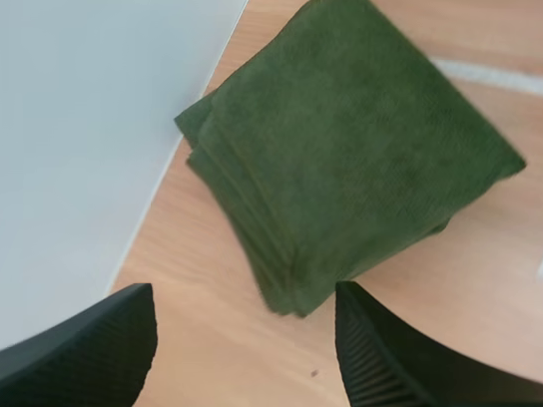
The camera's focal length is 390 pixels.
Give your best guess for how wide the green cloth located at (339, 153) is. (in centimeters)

18.4 cm.

